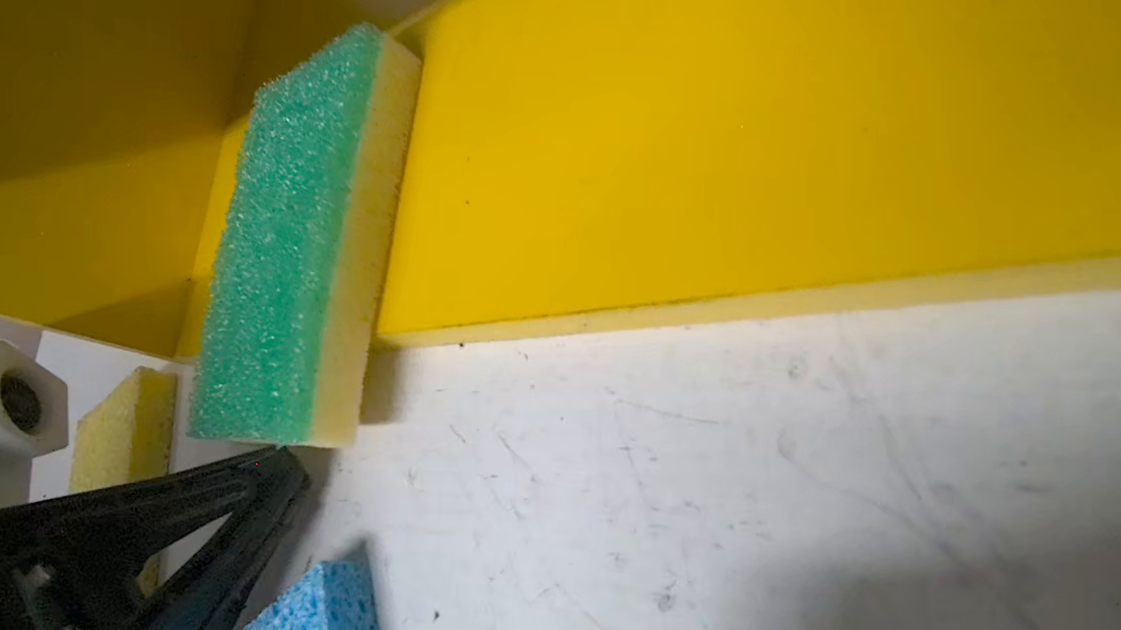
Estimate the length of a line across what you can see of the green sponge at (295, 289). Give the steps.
Actual span ≈ 11.7 cm
Edges: (268, 441), (341, 36)
Apparent span = √((341 - 268)² + (441 - 36)²) = 412 px
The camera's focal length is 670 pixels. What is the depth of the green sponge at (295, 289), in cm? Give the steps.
Distance from the camera = focal length × actual span / apparent span = 670 × 11.7 / 412 = 19.0 cm
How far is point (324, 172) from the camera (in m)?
0.19
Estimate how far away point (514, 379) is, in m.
0.17
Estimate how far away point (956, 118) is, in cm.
10.7
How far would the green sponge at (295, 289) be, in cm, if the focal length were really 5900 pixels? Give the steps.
Distance from the camera = focal length × actual span / apparent span = 5900 × 11.7 / 412 = 167.5 cm
